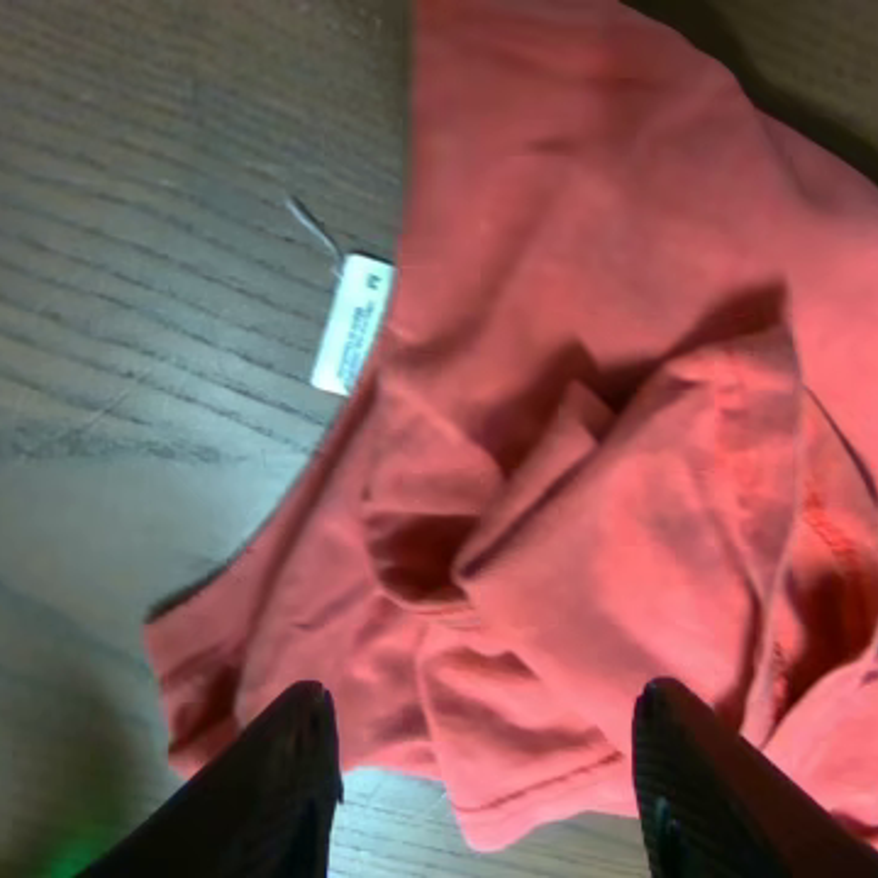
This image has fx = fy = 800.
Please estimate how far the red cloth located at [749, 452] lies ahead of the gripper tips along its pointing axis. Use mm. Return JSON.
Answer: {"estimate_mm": 93}
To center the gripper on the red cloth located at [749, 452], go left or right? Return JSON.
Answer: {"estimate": "right"}
